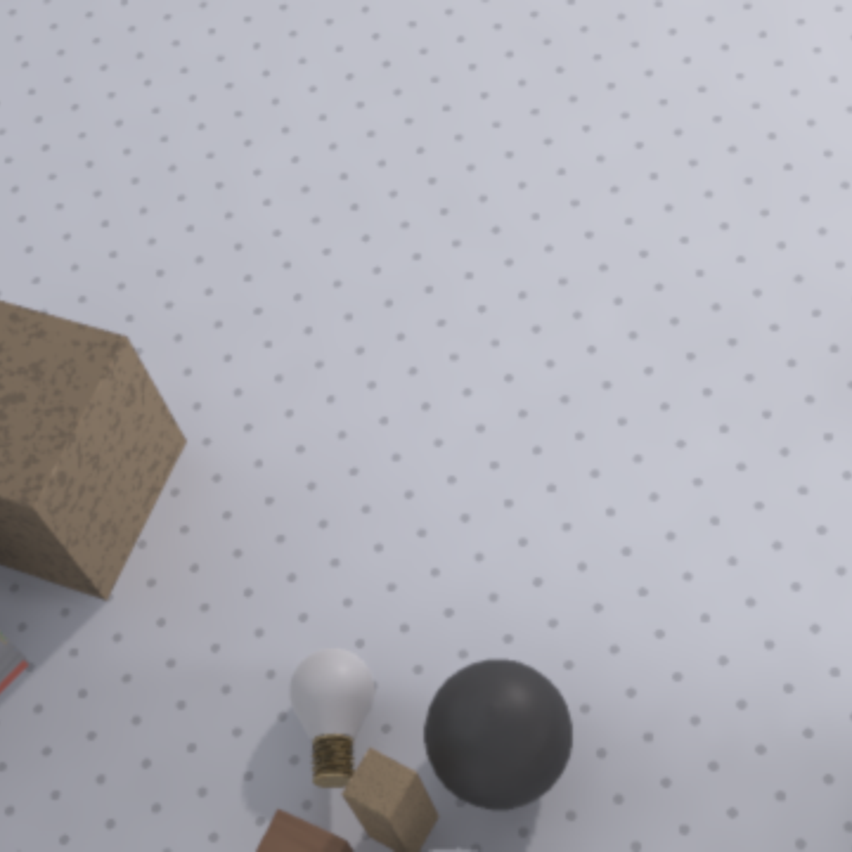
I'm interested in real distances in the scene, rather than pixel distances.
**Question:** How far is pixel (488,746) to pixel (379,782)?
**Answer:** 0.04 m.

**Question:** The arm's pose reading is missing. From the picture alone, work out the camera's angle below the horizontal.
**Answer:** 60 degrees.

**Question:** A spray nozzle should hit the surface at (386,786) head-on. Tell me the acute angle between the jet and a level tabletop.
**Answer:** 89 degrees.

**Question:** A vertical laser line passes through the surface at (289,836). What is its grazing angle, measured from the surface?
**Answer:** 90 degrees.

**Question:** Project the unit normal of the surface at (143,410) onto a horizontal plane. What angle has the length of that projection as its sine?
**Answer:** 90 degrees.

